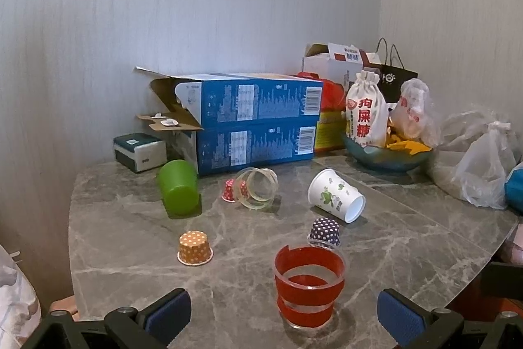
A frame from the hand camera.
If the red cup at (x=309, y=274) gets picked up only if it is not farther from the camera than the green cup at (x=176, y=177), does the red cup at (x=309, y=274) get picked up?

Yes

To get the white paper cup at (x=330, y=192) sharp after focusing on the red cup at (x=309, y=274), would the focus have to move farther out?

Yes

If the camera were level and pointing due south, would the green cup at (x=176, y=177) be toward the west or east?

East

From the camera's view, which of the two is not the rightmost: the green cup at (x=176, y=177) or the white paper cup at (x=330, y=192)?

The green cup

